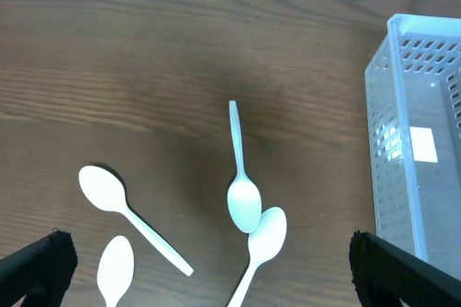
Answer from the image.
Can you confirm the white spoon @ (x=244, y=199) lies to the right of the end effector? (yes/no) Yes.
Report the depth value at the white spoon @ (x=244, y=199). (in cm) 32.7
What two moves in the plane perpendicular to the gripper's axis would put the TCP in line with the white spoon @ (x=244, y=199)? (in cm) right 3.9, down 12.7
